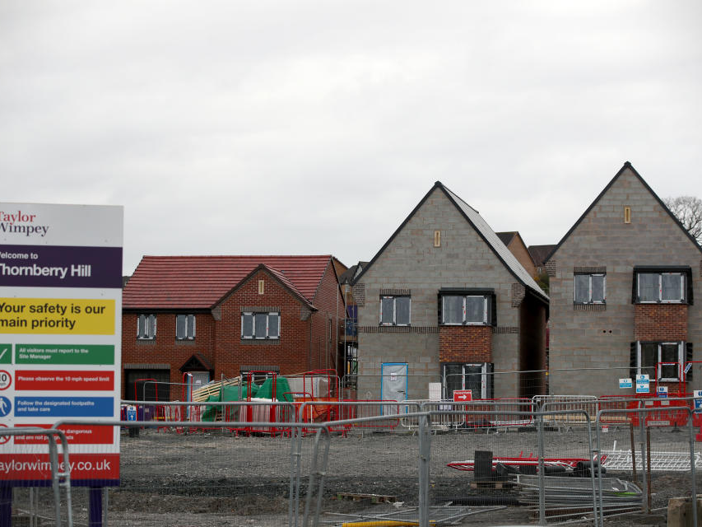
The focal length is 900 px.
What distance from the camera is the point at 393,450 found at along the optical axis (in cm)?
1093

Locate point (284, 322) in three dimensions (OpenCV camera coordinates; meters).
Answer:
(-3.30, 2.92, 44.71)

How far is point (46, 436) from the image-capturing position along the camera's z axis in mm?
7383

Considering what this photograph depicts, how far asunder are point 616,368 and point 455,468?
76.6ft

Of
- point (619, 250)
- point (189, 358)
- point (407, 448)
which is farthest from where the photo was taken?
point (189, 358)

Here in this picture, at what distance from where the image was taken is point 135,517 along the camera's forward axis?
9.27 metres

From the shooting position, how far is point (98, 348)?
25.8 feet

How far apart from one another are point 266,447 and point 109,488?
1865 mm

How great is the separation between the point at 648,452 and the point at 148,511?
7.21m

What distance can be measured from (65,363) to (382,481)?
590cm

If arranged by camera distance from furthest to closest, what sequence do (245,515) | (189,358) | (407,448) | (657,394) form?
(189,358)
(657,394)
(407,448)
(245,515)

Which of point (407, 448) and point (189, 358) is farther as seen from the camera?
point (189, 358)

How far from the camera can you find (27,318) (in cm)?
776

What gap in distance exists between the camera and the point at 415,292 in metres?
39.7

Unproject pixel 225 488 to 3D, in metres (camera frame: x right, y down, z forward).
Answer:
(-1.17, 2.10, 8.40)

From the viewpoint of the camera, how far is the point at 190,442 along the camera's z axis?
8834mm

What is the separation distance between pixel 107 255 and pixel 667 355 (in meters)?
32.4

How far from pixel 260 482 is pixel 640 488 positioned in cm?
691

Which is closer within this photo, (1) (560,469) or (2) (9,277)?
(2) (9,277)

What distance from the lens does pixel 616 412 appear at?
11.8 m

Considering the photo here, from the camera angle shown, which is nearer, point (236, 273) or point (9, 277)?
point (9, 277)

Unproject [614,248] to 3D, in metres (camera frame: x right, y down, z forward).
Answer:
(10.98, -0.63, 37.61)

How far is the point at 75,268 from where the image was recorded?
790 centimetres
